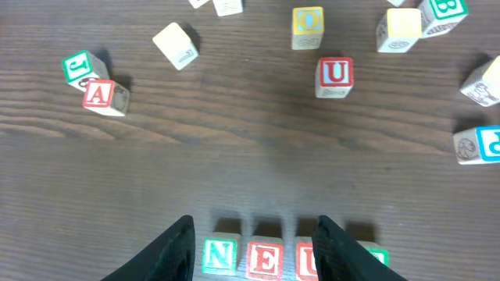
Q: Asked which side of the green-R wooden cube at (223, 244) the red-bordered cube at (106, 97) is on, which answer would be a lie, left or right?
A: right
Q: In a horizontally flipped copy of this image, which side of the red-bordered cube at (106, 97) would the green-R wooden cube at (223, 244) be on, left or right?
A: left
